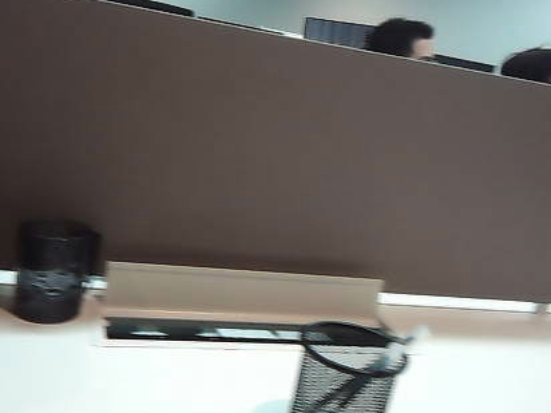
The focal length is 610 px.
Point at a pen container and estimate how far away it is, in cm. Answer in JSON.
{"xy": [332, 378], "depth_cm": 47.0}
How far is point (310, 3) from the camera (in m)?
4.46
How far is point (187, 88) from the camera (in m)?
0.71
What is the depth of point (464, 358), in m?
0.75
